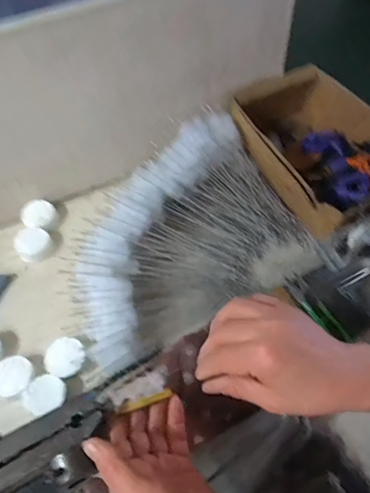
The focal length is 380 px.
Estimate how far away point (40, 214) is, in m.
0.578
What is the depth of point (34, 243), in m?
0.559
